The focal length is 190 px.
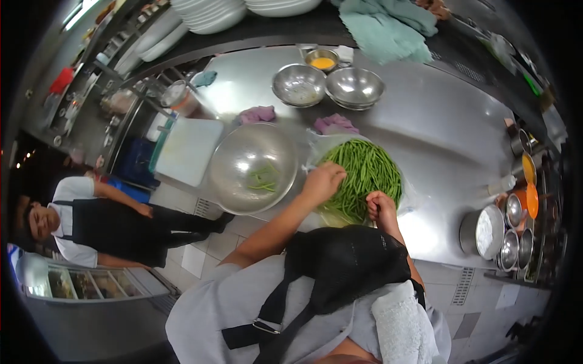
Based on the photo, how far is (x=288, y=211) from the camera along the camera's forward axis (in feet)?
1.509

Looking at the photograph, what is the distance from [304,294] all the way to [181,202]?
216.5 cm

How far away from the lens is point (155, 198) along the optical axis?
2.201 meters

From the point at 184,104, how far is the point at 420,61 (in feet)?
3.866

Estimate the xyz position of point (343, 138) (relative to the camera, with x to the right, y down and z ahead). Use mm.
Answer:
(179, -150, 576)

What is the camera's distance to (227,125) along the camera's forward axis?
0.848 m

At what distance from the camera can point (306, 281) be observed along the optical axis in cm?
23.0

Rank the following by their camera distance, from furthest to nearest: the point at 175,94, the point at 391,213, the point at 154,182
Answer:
the point at 154,182
the point at 175,94
the point at 391,213

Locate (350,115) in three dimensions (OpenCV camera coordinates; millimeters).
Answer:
(303, -335, 835)

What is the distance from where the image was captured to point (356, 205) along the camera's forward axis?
0.539 metres

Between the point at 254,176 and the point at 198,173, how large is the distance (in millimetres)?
313

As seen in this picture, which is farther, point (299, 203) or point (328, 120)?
point (328, 120)

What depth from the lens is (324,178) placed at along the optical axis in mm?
462

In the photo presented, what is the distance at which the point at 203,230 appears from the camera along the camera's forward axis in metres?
1.620

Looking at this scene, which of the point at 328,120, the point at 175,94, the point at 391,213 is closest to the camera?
the point at 391,213

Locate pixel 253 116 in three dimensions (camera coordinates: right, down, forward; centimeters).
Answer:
(-15.9, -31.2, 81.4)

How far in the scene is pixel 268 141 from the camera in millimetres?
740

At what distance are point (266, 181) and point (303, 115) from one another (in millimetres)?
580

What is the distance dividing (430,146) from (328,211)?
1.886 feet

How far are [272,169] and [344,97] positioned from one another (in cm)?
41.4

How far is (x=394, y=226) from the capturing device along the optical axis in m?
0.414

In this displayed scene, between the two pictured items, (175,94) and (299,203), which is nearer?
(299,203)
